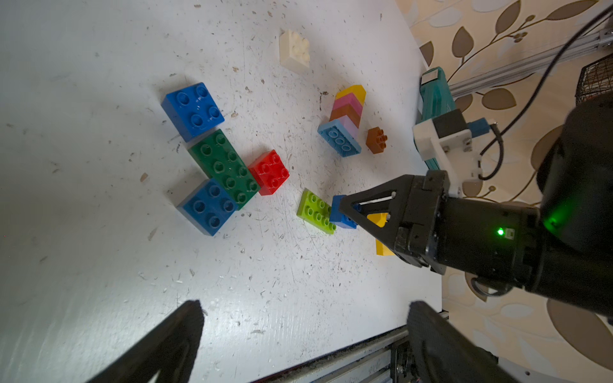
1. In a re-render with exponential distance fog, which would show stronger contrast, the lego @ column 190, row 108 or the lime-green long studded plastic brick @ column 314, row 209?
the lego
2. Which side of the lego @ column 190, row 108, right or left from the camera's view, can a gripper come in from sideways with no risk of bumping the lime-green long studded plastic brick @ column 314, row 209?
left
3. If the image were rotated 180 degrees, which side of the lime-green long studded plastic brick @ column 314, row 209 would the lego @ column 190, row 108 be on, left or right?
right
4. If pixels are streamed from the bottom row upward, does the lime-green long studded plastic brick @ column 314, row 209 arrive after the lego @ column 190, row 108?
no
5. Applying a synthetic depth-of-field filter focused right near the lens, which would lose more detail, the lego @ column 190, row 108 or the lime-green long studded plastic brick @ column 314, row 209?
the lime-green long studded plastic brick
